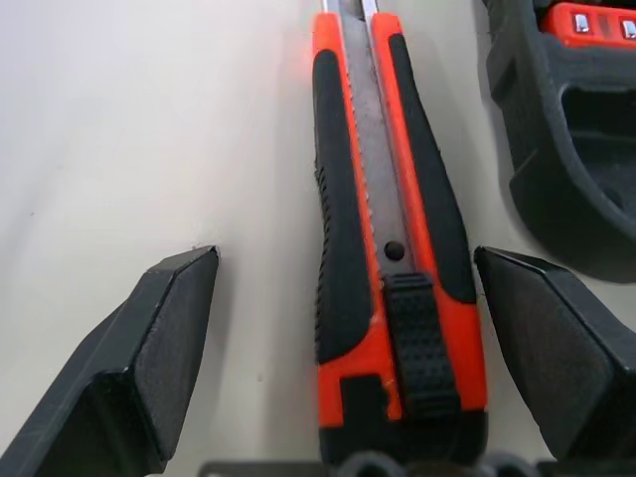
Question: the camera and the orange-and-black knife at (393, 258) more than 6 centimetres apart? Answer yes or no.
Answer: Yes

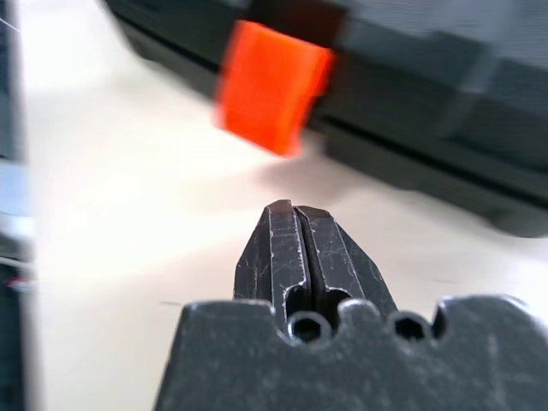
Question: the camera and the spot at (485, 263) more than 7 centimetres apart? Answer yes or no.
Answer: Yes

